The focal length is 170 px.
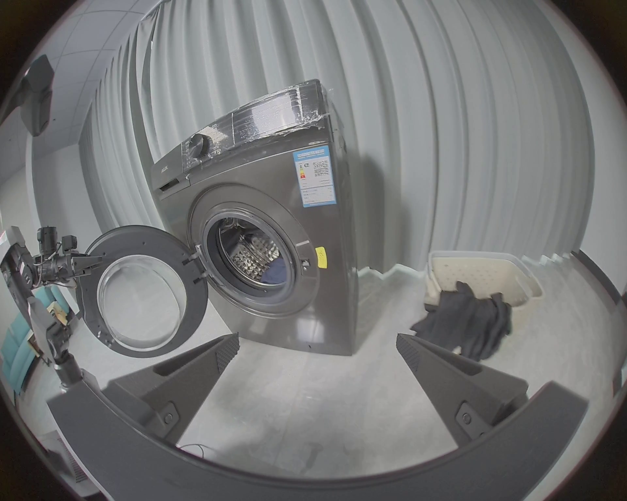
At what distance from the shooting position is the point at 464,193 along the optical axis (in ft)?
2.252

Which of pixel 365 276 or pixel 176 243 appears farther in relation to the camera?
pixel 365 276

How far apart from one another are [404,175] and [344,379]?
38.52 inches

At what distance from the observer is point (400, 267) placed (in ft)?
3.434

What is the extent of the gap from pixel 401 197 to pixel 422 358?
95.9cm

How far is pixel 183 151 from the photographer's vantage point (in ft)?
1.103

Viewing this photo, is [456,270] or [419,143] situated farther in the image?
[419,143]

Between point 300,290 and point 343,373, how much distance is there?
1.299ft

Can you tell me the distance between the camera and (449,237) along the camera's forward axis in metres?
0.811

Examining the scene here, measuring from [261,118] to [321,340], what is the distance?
66.6cm

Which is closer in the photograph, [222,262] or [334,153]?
[334,153]

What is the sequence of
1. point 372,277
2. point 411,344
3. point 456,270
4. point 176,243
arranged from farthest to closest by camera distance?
point 372,277 > point 456,270 > point 176,243 > point 411,344

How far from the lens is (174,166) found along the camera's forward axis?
14.07 inches

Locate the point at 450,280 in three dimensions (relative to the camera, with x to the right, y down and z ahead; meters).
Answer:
(0.544, 0.124, 0.557)

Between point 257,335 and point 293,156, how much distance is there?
709mm

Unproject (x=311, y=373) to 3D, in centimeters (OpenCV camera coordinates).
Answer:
(-0.8, 48.6, 57.1)

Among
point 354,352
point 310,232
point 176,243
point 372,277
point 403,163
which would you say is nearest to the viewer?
point 310,232

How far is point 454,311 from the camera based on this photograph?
1.060ft

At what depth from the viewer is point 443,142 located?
24.60 inches

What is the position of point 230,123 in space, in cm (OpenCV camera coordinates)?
(-17.6, -26.6, 28.3)

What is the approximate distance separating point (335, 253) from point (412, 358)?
30.5cm

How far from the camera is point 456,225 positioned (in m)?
0.754

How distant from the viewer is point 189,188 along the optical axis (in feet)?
1.265
